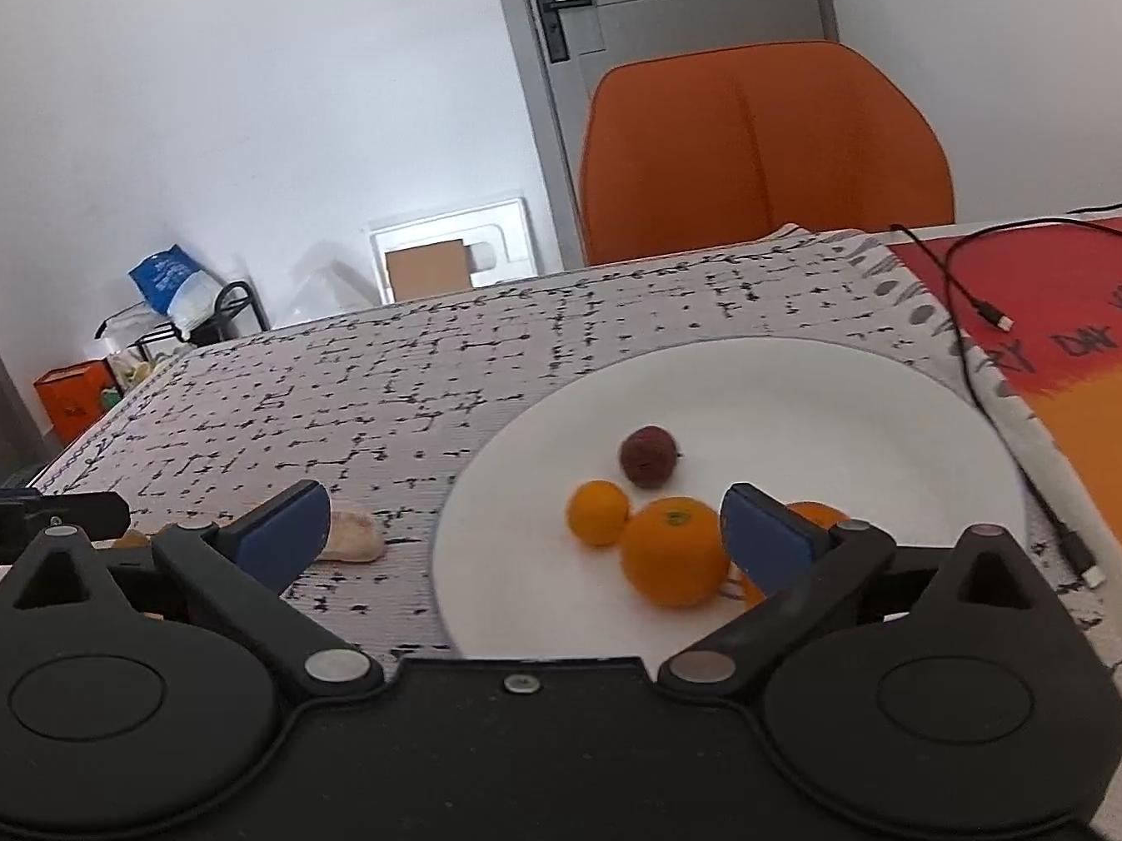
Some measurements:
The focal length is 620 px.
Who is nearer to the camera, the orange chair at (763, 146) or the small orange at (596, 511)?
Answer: The small orange.
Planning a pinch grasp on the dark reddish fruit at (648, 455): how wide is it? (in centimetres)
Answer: 2.5cm.
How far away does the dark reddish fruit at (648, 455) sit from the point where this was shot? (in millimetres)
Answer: 240mm.
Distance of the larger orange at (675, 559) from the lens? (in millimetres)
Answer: 180mm.
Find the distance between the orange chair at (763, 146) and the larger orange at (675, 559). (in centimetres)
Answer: 65.0cm.
